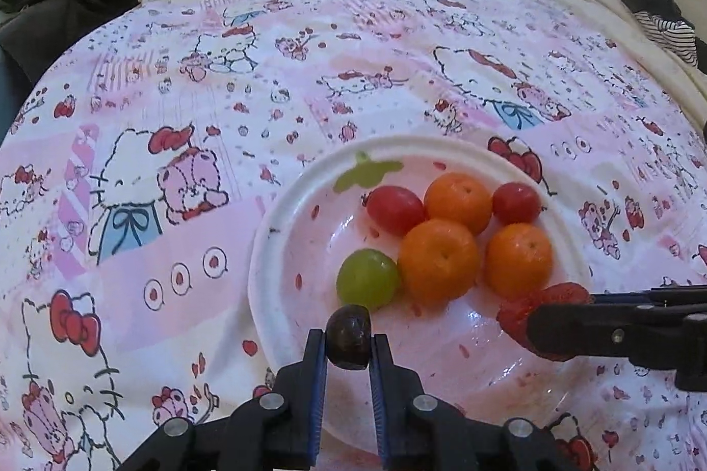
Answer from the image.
Q: Width across the dark grape at pixel (348, 343), please. Measure in inches.
A: 0.6
Q: What is the longest dimension of the dark grape at pixel (348, 343) (inches)?
A: 1.0
Q: Estimate depth: the strawberry. Measure in inches.
A: 4.6
Q: What's the range from the camera to the green grape at pixel (367, 279) (inches)?
A: 6.1
